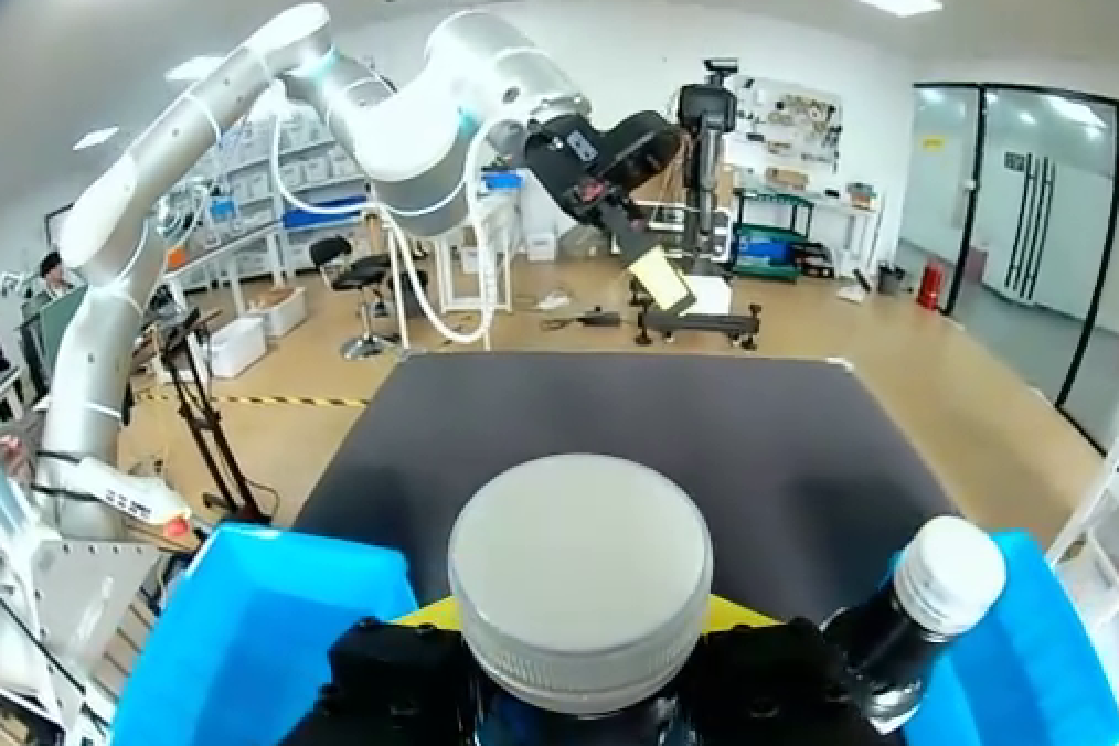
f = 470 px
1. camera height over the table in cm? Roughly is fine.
29 cm
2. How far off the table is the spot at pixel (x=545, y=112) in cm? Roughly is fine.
32 cm
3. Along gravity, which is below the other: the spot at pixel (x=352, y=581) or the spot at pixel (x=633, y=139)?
The spot at pixel (x=352, y=581)
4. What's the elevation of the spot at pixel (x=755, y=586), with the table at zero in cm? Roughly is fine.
0 cm
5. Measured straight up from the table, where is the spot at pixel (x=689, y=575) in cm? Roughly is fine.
23 cm
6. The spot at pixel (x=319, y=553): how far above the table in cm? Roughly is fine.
6 cm
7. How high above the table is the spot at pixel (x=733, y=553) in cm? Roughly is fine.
0 cm
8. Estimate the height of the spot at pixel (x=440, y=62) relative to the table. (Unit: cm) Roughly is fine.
38 cm
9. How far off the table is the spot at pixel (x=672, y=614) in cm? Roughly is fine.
23 cm
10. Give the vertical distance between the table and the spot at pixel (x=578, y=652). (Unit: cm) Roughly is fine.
23 cm
